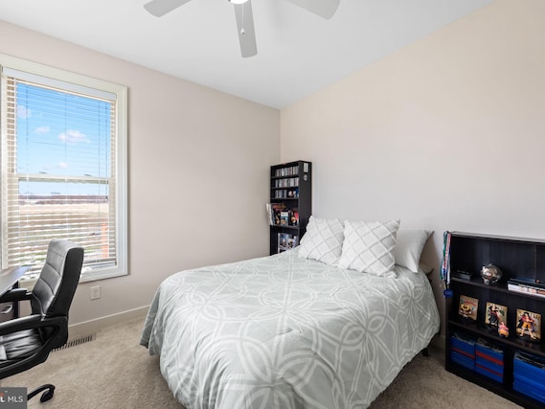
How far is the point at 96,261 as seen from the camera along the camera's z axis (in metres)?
2.31

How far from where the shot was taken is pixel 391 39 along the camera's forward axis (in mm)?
2180

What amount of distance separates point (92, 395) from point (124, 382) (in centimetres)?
18

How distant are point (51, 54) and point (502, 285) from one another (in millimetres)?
4031

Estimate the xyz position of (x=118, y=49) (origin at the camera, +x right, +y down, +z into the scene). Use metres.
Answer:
(-1.50, -1.51, 2.26)

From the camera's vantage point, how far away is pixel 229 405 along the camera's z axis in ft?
2.85

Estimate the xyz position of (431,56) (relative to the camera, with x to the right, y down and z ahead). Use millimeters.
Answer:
(1408, -1317, 2129)

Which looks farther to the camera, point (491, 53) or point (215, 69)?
point (215, 69)

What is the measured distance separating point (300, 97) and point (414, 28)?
1.52 m

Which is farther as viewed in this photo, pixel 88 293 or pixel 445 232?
pixel 88 293

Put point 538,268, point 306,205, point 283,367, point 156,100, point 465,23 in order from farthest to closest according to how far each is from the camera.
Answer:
point 306,205
point 156,100
point 465,23
point 538,268
point 283,367

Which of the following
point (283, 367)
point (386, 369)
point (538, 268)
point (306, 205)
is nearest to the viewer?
point (283, 367)

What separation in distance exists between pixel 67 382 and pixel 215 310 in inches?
51.3

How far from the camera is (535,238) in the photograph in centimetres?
162

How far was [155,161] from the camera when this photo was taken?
2.61m

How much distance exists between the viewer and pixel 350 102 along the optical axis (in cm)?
276

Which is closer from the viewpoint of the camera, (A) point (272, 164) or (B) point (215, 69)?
(B) point (215, 69)

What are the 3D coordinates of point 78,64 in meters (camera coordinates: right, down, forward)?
(-1.84, -1.32, 2.19)

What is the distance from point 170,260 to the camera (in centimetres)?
272

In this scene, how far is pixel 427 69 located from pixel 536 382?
2392 mm

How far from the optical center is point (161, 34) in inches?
81.2

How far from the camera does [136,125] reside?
2.49 m

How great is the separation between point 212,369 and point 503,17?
2.93m
